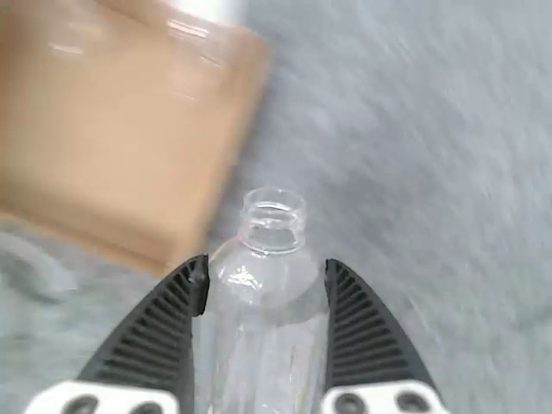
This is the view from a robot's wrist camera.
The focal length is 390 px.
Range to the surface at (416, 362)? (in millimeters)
88 millimeters
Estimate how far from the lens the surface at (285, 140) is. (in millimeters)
294 millimeters
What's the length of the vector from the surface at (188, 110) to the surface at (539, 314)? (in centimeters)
33.3 centimeters
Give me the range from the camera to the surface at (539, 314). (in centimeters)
33.2 centimeters
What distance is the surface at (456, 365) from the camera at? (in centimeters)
31.1 centimeters
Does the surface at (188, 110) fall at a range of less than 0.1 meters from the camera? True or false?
false
